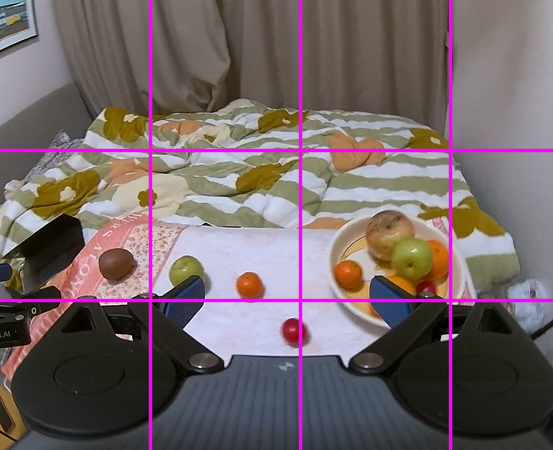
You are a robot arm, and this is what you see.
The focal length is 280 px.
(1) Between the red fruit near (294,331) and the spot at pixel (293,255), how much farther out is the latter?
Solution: 11.3 centimeters
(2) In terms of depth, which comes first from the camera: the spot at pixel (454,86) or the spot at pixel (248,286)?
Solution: the spot at pixel (248,286)
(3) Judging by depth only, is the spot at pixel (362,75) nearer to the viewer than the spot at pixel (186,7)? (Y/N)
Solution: N
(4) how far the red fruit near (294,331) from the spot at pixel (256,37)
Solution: 132.9 centimeters
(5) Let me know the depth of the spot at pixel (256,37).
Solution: 114.3 centimeters
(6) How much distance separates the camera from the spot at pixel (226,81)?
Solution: 130.4 centimeters
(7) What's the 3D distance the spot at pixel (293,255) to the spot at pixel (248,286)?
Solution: 9.4 centimeters
